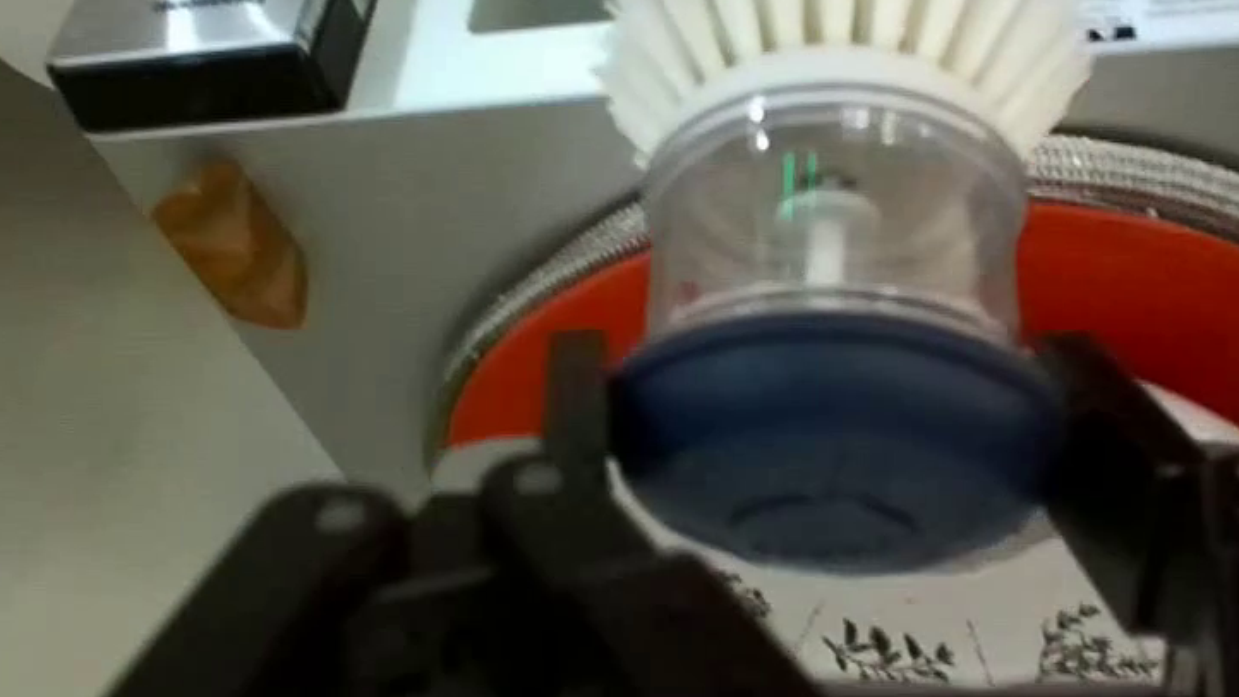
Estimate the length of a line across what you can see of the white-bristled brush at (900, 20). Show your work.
True size ~ 6.5 cm
Opposite edges: (612, 24), (1076, 18)
Apparent size = sqrt((1076 - 612)**2 + (24 - 18)**2) = 464 px
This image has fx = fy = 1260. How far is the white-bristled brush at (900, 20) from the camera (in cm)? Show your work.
Depth = focal length * true size / apparent size = 1260 * 6.5 / 464 = 17.7 cm
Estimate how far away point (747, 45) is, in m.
0.168
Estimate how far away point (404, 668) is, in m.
0.114
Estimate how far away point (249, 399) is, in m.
0.888
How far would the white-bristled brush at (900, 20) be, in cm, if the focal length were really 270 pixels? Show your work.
Depth = focal length * true size / apparent size = 270 * 6.5 / 464 = 3.8 cm
